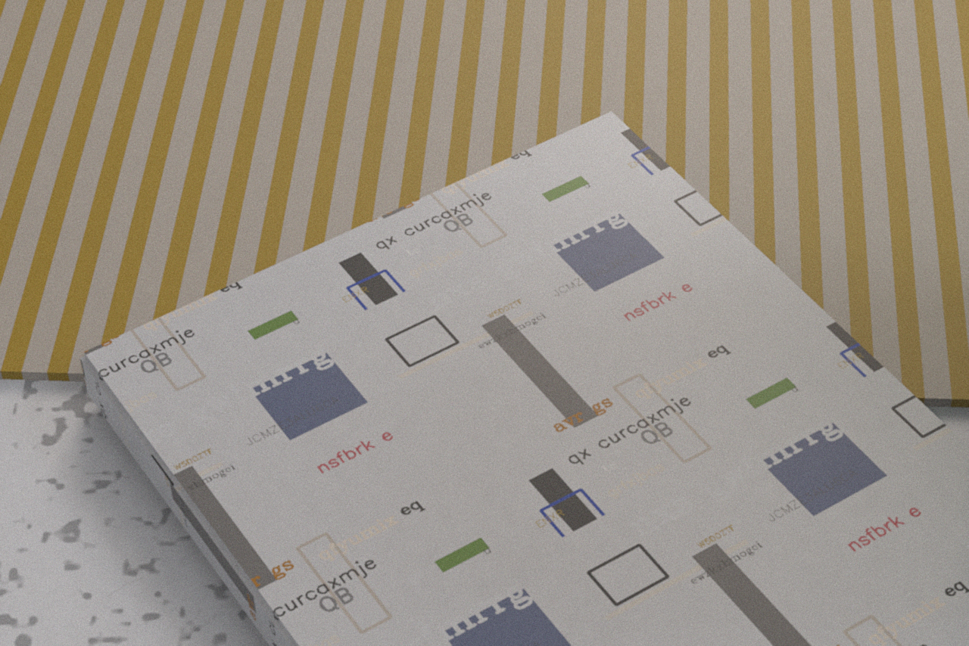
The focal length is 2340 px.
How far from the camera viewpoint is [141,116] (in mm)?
490

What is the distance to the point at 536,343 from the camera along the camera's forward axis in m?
0.426

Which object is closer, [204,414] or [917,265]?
[204,414]

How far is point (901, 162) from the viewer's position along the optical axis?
47.2 cm

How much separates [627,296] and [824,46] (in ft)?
0.316

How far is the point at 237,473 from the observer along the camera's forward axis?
406mm

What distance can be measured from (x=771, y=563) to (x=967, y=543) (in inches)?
1.31

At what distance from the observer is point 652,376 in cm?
41.9

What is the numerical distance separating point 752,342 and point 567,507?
51 mm

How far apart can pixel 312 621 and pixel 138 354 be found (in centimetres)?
7.0

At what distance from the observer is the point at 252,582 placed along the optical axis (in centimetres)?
39.0

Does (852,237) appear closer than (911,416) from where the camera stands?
No

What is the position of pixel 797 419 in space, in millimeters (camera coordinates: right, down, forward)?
(55, 17, 411)

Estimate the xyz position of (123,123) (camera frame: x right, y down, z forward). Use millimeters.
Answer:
(-75, -42, 488)

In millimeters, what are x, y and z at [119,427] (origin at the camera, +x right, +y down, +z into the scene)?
(-66, 19, 424)

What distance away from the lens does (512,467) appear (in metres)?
0.405

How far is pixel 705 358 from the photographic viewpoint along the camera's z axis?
422mm

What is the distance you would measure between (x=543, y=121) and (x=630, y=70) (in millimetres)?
24

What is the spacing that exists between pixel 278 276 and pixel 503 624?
0.301 ft

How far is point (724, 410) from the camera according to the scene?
0.413 metres
